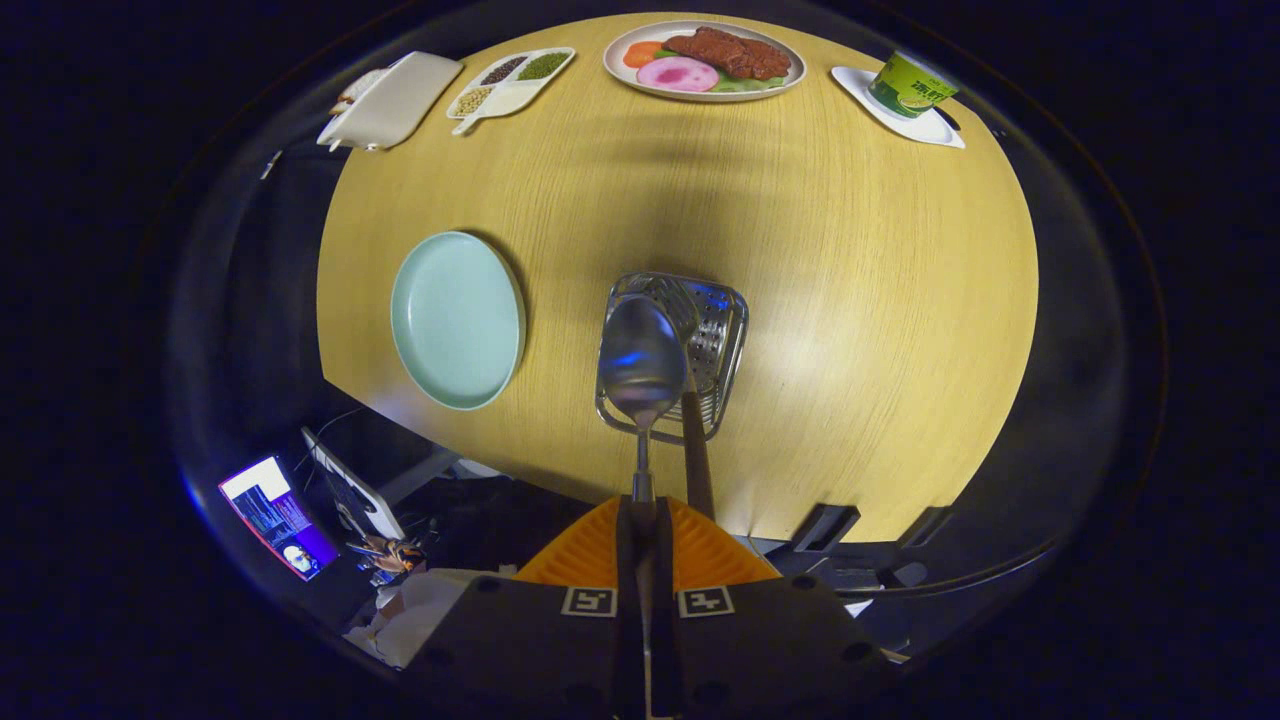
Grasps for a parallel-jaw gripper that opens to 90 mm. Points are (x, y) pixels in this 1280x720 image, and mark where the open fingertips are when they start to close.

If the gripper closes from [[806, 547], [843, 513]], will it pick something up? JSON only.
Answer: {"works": false, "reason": "too_narrow"}

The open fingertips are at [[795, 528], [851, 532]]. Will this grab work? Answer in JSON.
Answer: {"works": true}

